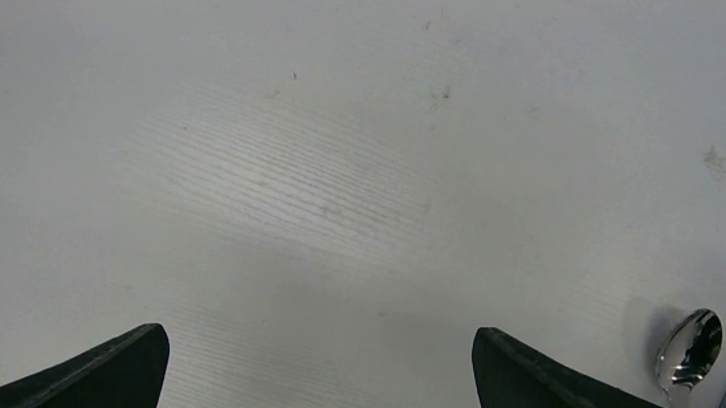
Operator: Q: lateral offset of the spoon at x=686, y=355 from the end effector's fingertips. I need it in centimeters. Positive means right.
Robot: 23.2
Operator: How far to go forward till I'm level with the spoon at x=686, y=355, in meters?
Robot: 0.092
